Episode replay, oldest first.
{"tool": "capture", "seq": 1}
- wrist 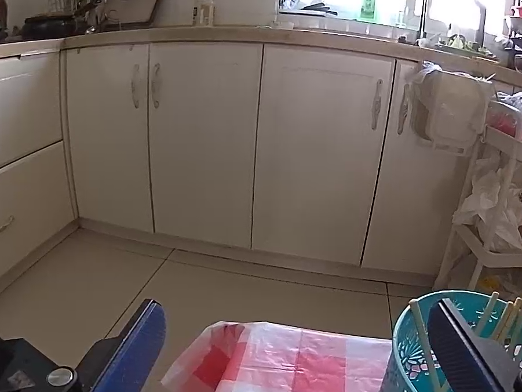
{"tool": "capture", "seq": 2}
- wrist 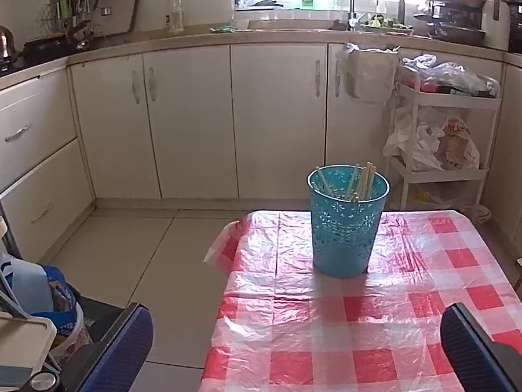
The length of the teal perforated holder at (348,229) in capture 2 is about 19.9 cm.
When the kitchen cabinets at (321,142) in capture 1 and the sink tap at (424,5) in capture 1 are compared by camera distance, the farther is the sink tap.
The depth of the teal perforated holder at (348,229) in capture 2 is 54.5 cm.
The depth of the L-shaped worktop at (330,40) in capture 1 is 90.6 cm.
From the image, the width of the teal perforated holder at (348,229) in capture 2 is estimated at 11.2 cm.
